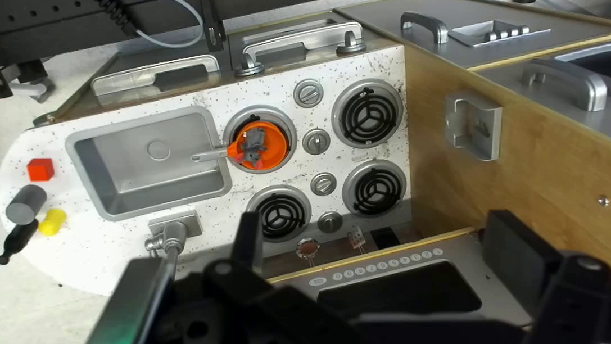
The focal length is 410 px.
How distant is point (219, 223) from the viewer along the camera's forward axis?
0.820 metres

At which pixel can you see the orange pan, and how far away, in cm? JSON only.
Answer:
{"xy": [275, 144], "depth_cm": 73.5}

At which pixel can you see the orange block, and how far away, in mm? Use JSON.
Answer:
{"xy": [41, 170], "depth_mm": 685}

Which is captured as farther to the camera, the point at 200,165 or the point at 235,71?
the point at 200,165

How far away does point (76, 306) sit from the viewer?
153.7 centimetres

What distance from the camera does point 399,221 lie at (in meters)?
0.881

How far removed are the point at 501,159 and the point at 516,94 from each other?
8.6 cm

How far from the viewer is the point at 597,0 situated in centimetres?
124.7

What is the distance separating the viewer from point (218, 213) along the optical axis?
2.656 ft

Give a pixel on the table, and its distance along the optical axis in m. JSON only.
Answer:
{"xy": [98, 262], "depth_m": 0.806}

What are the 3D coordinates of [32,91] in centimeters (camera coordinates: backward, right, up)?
(-113.2, -74.6, 21.9)

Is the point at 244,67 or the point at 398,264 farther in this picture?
the point at 244,67

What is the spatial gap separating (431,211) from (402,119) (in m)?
0.179

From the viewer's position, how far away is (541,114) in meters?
0.410

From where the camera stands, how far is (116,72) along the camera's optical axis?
78.9cm

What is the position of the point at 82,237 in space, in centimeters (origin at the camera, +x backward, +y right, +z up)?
(-77.6, -42.0, -12.4)

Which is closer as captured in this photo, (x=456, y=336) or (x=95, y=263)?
(x=456, y=336)

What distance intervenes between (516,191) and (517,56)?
0.196m

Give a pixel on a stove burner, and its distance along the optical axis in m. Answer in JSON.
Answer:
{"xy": [253, 113], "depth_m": 0.725}

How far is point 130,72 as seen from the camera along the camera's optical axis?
781 mm

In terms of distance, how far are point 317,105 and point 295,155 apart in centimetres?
10.3
